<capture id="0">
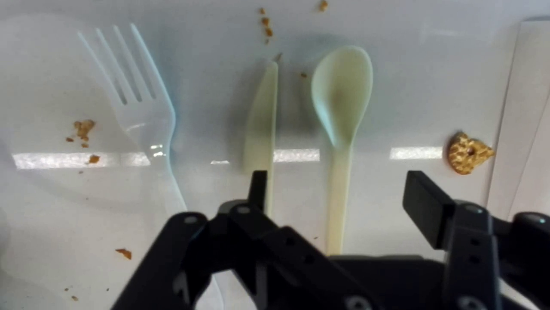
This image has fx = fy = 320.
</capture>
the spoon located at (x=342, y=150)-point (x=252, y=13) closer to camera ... point (x=252, y=13)
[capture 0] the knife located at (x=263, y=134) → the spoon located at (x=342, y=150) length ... 2.0 inches
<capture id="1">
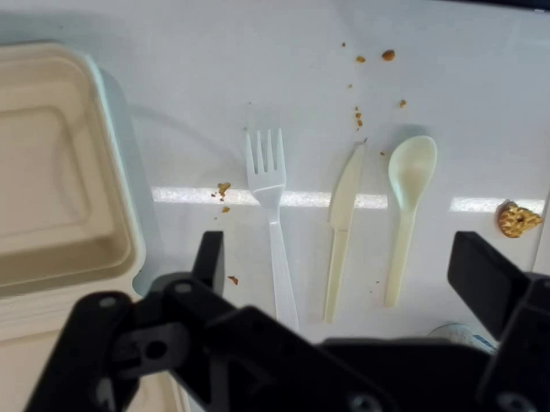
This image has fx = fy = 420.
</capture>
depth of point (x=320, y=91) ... 10.9 inches
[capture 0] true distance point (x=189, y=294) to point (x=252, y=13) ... 5.1 inches
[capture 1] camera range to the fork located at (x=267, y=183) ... 11.3 inches
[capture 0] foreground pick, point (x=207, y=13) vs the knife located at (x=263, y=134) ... point (x=207, y=13)
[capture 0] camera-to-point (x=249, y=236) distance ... 4.0 inches
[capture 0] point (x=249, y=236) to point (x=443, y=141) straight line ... 6.5 inches
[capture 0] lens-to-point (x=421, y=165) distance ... 8.3 inches
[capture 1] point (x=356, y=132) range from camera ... 11.5 inches
